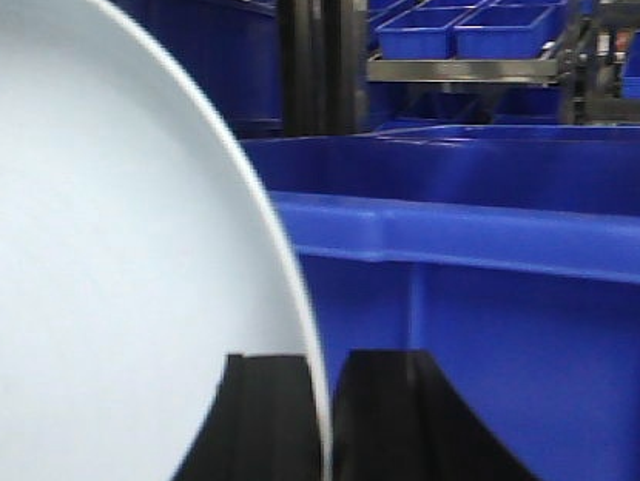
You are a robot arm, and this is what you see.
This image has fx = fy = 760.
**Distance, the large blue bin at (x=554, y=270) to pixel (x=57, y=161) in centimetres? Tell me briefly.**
Roughly 14.7 centimeters.

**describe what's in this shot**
A smooth white rounded object fills the left side in front of dark gripper fingers, with a big blue bin behind it and more blue bins on metal shelving in the background.

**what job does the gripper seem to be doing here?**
It seems to be handling a white rounded object near a blue bin, possibly a pick or place.

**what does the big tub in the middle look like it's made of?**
Molded plastic

